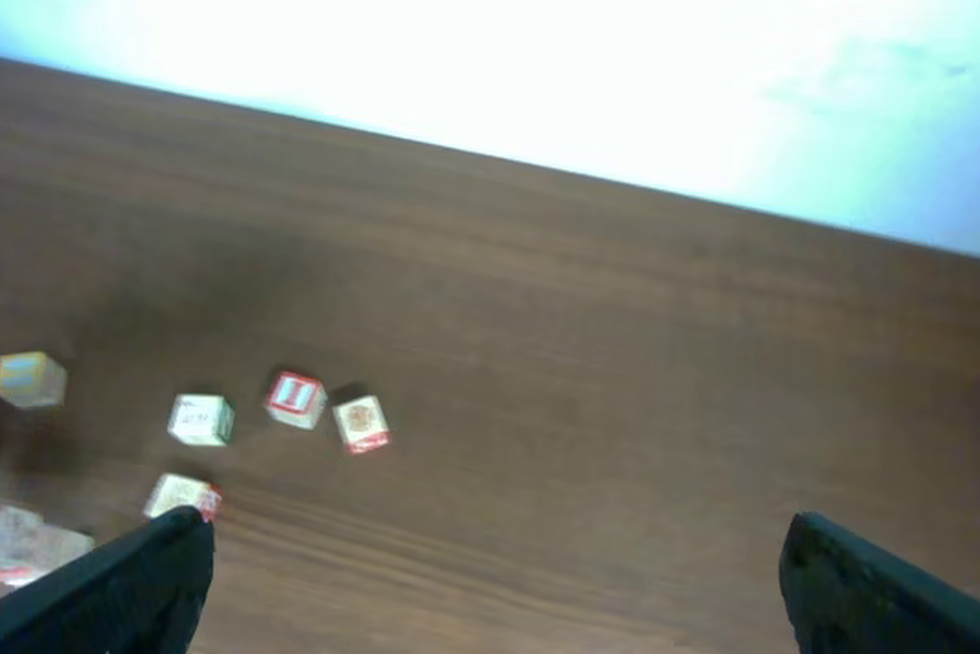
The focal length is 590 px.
Sideways distance, fingertips to the red-framed cube at (294, 401)?
Best guess: 15.2 centimeters to the left.

Would moving the gripper 20 centimeters in its pointing direction leave it still before the red-framed cube at (294, 401)?
yes

